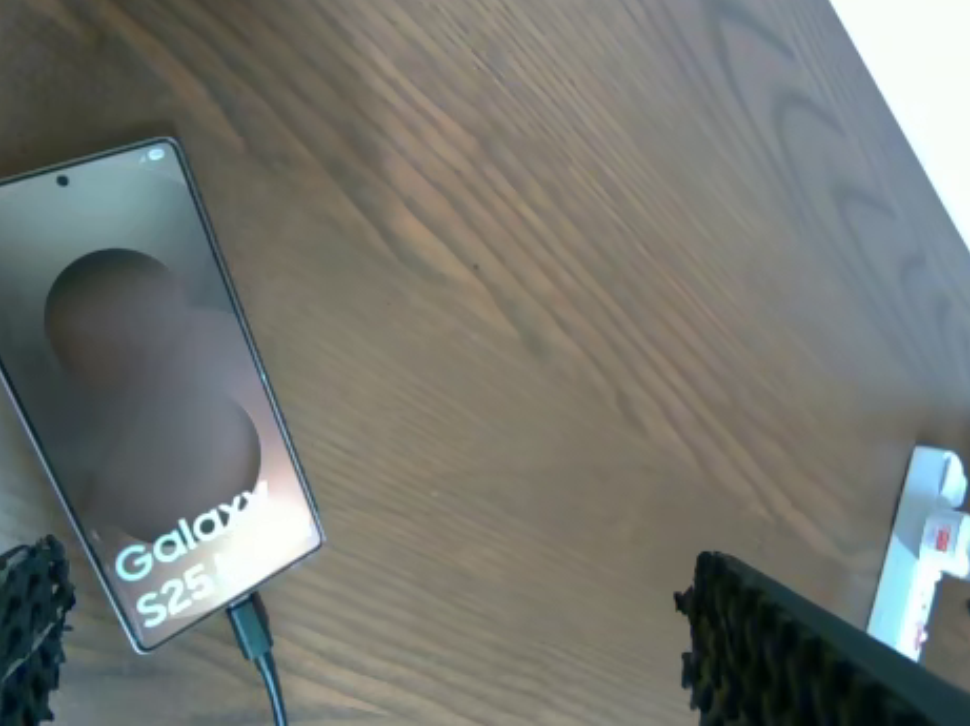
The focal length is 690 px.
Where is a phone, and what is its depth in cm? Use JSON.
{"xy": [76, 243], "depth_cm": 21.4}
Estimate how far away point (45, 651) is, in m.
0.089
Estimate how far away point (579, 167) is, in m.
0.356
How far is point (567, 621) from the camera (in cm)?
37.0
